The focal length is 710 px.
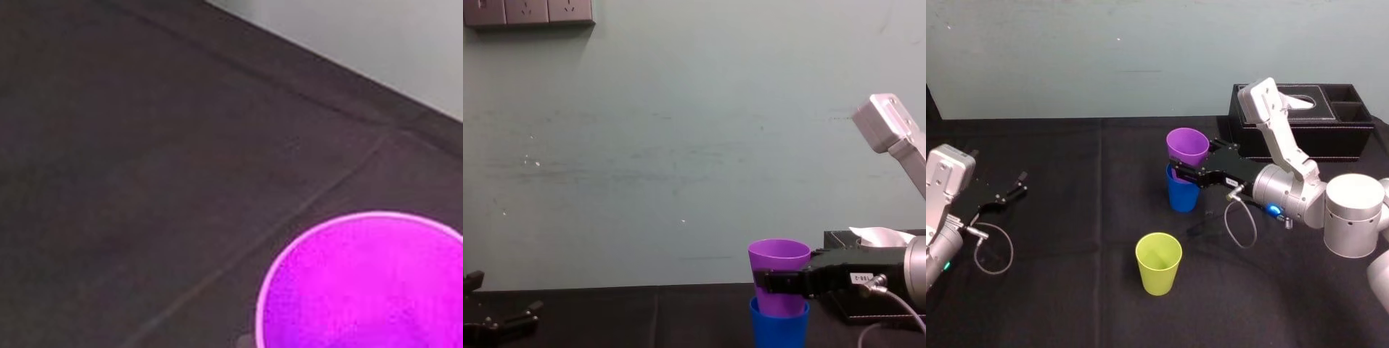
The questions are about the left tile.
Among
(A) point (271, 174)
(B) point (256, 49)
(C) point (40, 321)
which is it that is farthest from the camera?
(B) point (256, 49)

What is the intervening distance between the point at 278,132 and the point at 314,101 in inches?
1.63

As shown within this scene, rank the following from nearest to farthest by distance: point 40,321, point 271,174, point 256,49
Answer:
point 40,321, point 271,174, point 256,49

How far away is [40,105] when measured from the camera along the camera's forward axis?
0.49 m

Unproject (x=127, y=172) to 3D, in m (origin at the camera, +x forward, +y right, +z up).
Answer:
(0.432, -0.060, 0.002)

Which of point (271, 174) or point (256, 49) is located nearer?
point (271, 174)

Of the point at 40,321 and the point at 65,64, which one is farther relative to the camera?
the point at 65,64

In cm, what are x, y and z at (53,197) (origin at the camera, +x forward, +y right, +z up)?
(42.0, -9.9, -1.3)

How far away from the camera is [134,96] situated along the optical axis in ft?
1.62

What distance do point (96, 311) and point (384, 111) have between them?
22.2cm

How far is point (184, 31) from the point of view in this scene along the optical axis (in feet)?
1.83

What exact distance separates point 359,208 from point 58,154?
18.7 cm

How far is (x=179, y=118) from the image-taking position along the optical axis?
1.545 ft

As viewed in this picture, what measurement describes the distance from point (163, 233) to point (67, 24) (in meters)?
0.26

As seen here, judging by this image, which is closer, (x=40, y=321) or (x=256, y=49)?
(x=40, y=321)

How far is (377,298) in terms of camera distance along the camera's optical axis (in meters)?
0.18

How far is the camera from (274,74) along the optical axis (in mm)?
504

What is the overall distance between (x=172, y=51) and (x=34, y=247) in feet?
0.67

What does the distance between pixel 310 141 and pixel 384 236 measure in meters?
0.27

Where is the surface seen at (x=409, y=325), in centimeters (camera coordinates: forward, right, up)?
(18.2, 4.6, -3.9)

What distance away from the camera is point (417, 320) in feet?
0.59

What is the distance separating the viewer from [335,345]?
0.621 feet

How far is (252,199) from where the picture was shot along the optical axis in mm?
407
